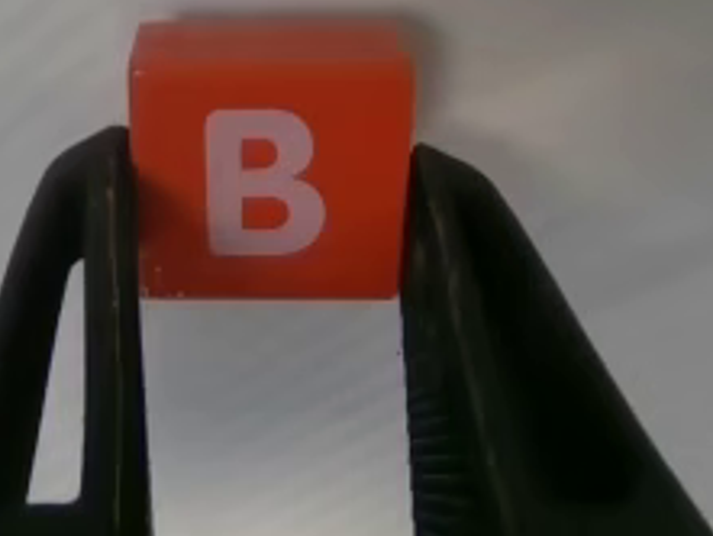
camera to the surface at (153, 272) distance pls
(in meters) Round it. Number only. 0.12
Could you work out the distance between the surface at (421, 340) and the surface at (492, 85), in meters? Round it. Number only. 0.04
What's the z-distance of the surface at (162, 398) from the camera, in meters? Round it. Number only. 0.16
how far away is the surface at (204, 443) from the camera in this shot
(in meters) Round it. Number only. 0.16
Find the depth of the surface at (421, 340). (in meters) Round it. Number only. 0.11
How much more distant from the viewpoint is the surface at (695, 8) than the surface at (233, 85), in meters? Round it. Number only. 0.02
